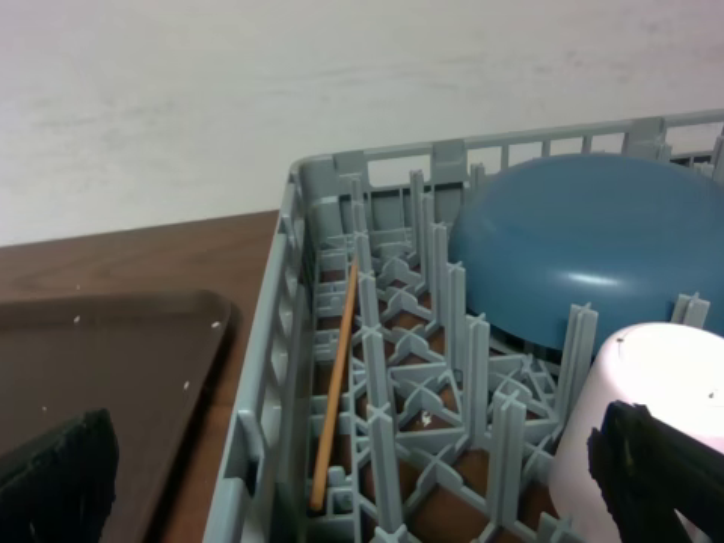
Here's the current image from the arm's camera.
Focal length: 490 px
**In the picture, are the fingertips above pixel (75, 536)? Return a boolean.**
true

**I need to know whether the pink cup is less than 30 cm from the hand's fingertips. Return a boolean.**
true

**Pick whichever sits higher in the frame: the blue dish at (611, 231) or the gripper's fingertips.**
the blue dish at (611, 231)

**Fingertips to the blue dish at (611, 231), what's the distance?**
24.3 cm

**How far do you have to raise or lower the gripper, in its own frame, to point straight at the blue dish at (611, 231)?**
down by 2.4 cm

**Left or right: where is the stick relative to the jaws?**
left

